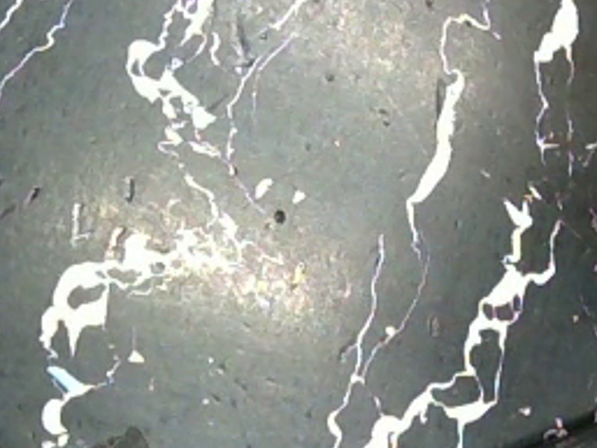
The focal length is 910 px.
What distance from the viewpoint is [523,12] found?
0.328 metres

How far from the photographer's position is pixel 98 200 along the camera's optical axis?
0.275 meters

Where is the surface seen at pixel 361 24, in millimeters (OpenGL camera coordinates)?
(21, 64, -307)

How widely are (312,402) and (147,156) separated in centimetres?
9.1

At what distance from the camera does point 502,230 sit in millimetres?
318

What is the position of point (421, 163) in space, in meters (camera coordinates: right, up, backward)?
(0.042, 0.020, -0.310)

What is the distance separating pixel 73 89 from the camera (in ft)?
0.905

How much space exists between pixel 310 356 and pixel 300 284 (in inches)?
0.91

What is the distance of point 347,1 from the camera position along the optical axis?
0.306m

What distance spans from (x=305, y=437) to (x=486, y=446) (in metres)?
0.068

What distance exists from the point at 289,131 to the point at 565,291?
0.382 feet

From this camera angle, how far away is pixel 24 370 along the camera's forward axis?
0.264 m

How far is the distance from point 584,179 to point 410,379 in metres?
0.101

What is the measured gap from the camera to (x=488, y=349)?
1.025ft

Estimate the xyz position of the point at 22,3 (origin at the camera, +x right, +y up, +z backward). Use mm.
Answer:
(-76, 60, -274)

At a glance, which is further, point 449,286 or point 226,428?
point 449,286

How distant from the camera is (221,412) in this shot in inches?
11.05

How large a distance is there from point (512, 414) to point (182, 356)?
0.119m

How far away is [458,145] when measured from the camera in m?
0.315

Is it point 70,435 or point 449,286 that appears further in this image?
point 449,286
